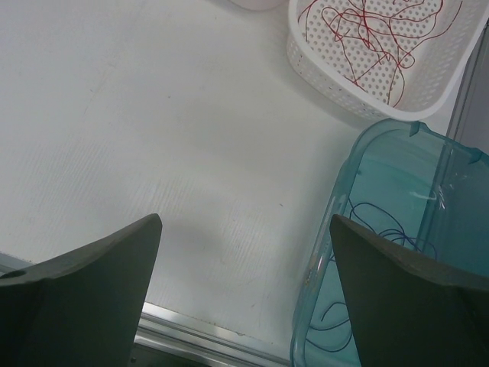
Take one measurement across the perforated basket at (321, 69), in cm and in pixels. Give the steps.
True size ≈ 24.0 cm
Edges: (289, 60), (467, 60)
Size in pixels = 467 - 289 = 178 px
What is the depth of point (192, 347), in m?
0.38
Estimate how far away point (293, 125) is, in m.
0.43
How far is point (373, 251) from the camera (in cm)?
9.8
